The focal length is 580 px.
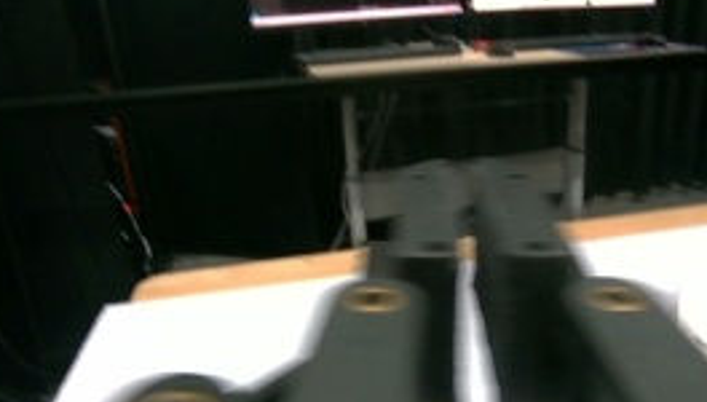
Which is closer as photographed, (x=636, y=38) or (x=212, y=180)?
(x=636, y=38)

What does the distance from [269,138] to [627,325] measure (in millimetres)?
2132

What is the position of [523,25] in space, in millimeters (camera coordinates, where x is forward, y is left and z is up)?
(2053, -609, 625)

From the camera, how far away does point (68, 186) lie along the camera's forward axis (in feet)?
4.857

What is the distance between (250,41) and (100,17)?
48.9 centimetres

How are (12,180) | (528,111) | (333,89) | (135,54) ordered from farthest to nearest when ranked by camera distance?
(528,111) > (135,54) > (12,180) > (333,89)

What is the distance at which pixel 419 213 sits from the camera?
0.096 meters

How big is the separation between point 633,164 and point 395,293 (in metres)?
2.919

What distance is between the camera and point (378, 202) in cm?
202.3

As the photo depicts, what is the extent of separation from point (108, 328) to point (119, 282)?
1260mm

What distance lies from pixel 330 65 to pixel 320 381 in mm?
1589

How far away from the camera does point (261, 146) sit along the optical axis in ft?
7.120

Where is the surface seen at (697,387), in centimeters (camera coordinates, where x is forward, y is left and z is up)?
(5.5, -3.6, -1.9)

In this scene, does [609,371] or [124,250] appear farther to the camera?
[124,250]

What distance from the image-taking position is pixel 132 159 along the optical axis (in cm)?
215.6

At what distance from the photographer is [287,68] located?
207.9 cm

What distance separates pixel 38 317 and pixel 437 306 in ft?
5.576

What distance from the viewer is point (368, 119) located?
8.183 ft

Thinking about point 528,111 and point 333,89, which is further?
point 528,111

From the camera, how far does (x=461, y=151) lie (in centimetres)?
254.6

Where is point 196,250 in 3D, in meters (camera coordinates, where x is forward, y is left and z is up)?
(2.304, 0.592, -0.193)

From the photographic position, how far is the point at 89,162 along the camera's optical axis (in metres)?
1.493

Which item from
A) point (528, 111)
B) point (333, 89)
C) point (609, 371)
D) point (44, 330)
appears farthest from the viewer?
point (528, 111)
